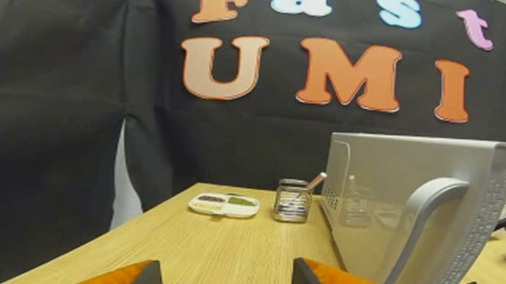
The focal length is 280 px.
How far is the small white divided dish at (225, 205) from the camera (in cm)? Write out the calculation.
Real span ≈ 17.1 cm
Edges: (190, 201), (258, 209)
Apparent span = √((258 - 190)² + (209 - 201)²) = 68 px
Depth = focal length · real span / apparent span = 280 · 17.1 / 68 = 70.4 cm
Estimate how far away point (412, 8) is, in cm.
77.3
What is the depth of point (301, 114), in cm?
93.9
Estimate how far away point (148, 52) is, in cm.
104.5
